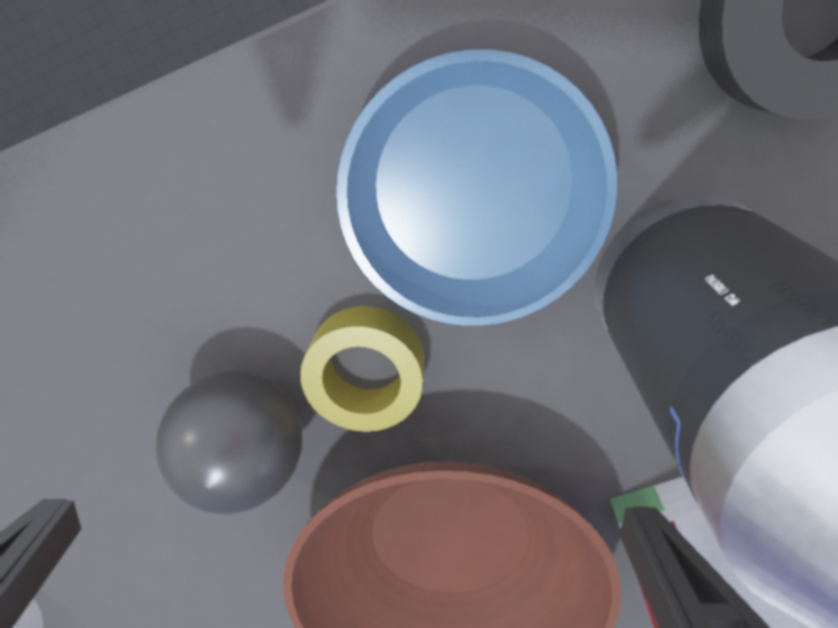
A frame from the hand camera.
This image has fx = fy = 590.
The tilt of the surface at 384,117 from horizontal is 63°.
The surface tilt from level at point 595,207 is 68°.
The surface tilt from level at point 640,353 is 90°.
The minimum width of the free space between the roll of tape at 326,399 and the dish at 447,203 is 14 millimeters.
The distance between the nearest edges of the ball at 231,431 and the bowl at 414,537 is 17 millimeters.
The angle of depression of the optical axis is 64°.
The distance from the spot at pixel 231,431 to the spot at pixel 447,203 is 115 millimeters.
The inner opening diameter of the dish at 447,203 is 88 millimeters.
